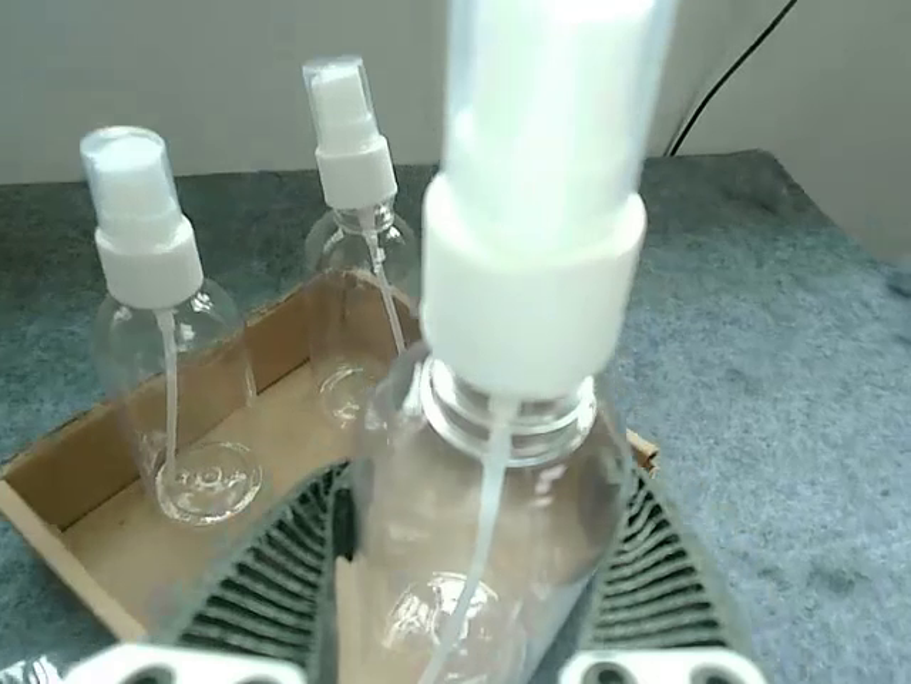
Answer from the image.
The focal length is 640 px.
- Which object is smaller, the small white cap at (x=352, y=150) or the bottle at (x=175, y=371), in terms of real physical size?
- The small white cap.
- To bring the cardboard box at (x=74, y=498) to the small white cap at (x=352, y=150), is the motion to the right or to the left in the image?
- Right.
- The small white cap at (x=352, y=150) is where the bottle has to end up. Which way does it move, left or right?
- Right.
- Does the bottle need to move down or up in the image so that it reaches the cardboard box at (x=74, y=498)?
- Down.
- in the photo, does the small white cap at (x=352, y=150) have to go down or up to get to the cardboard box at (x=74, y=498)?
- Down.
